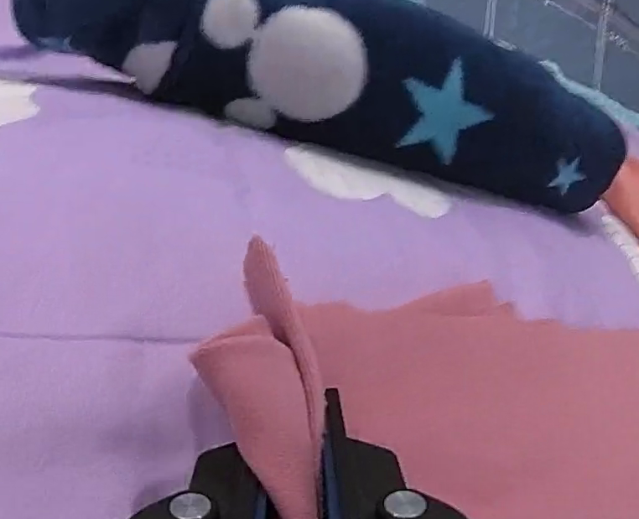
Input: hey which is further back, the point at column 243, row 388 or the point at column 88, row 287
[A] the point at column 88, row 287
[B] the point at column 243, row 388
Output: A
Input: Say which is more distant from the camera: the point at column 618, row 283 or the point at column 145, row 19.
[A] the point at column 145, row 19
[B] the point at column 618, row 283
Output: B
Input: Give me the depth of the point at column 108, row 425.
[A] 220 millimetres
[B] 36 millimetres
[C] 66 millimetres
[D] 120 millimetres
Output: D
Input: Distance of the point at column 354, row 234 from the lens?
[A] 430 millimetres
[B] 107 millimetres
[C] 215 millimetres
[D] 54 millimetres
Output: C
